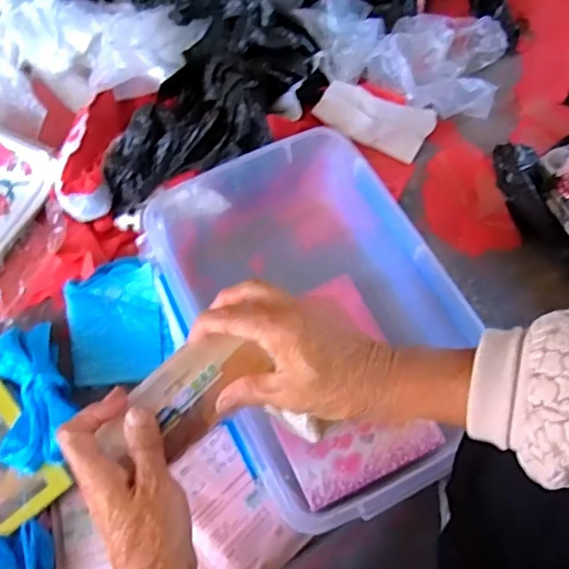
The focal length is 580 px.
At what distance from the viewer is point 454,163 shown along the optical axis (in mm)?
724

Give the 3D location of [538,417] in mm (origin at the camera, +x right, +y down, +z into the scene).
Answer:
(130, 68, 295)

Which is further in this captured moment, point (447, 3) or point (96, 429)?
point (447, 3)

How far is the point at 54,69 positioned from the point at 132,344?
1.375 ft

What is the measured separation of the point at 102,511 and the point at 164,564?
49 millimetres

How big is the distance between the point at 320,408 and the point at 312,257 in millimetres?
340

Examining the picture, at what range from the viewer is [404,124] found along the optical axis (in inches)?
28.79

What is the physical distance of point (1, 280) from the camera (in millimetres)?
643

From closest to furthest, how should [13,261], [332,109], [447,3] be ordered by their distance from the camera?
[13,261], [332,109], [447,3]

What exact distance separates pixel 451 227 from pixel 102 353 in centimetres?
43.6

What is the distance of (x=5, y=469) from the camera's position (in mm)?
569

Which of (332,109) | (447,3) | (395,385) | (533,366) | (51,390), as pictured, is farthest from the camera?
(447,3)

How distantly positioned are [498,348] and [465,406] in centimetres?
3.8

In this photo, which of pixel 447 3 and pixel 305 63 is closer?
pixel 305 63

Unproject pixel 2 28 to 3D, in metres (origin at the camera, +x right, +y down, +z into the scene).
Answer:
(-0.389, -0.354, 0.798)

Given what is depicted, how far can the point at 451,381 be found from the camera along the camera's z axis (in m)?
0.329

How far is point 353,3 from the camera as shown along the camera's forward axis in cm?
78.6

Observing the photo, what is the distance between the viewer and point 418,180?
72.8 centimetres

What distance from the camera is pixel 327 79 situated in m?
0.733

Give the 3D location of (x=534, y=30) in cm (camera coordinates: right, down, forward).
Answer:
(35.5, -36.1, 82.1)

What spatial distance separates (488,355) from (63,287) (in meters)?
0.491

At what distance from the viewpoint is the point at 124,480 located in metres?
0.344
